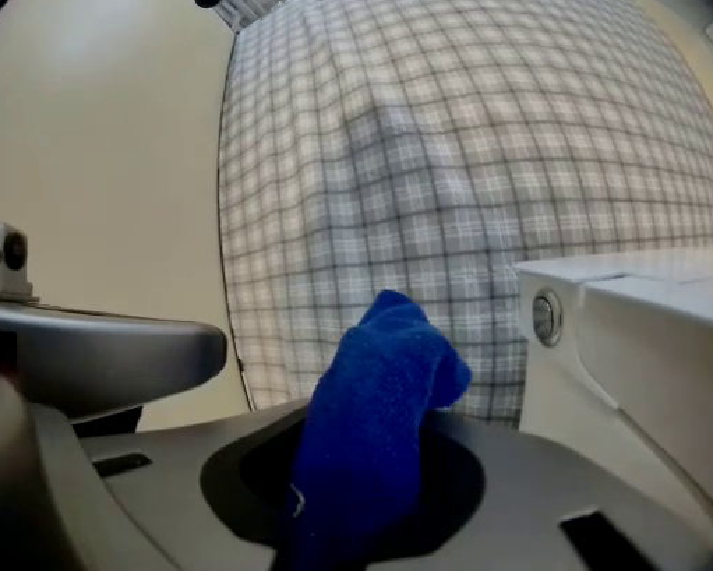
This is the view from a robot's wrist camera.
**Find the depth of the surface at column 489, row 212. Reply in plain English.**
The estimated depth of the surface at column 489, row 212 from the camera is 31.8 cm.

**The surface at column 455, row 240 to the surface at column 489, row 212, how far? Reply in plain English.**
Going straight from the surface at column 455, row 240 to the surface at column 489, row 212 covers 7.8 cm.

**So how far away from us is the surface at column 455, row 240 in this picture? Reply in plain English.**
The surface at column 455, row 240 sits 33.4 cm from the camera.

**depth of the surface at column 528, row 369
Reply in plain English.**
The surface at column 528, row 369 is at a depth of 17.7 cm.

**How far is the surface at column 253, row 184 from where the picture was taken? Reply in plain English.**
The z-distance from the camera to the surface at column 253, row 184 is 50.8 cm.

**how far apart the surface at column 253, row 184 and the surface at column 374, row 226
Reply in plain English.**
The distance separating the surface at column 253, row 184 and the surface at column 374, row 226 is roughly 37.1 cm.

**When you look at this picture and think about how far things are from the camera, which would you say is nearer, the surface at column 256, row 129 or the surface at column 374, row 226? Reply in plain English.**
From the camera's viewpoint, the closer of the surface at column 256, row 129 and the surface at column 374, row 226 is the surface at column 374, row 226.

